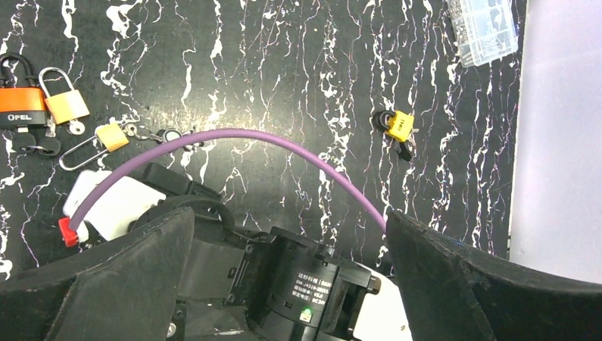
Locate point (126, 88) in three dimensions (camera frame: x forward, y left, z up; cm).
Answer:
(41.2, 22.2, 10.5)

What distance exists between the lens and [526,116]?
31.60 inches

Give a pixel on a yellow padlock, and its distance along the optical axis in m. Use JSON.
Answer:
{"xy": [400, 125], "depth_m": 0.587}

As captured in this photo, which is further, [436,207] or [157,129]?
[436,207]

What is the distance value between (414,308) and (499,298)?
5.2 centimetres

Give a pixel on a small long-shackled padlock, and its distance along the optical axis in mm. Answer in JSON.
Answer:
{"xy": [110, 136], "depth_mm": 394}

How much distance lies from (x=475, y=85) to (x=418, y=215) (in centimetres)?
31.7

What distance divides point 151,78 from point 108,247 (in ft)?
1.260

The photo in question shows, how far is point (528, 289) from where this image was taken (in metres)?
0.062

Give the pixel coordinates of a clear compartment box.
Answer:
(481, 26)

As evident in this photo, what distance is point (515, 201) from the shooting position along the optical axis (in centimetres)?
79.5

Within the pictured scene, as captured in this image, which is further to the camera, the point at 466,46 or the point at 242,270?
the point at 466,46

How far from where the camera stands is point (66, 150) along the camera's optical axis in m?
0.382

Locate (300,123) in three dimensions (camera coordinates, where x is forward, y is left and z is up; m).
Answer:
(0.525, 0.001, 0.074)

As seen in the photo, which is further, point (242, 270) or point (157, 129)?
point (157, 129)

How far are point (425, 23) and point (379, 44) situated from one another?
129 millimetres

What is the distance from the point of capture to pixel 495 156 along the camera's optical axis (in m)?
0.754

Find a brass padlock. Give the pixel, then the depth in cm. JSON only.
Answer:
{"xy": [65, 104], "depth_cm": 37.3}

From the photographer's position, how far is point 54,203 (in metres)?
0.379

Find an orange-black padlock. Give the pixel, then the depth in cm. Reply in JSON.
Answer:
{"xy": [12, 106], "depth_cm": 34.3}

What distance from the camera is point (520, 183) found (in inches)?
31.54

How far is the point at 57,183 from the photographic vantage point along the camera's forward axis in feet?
1.245
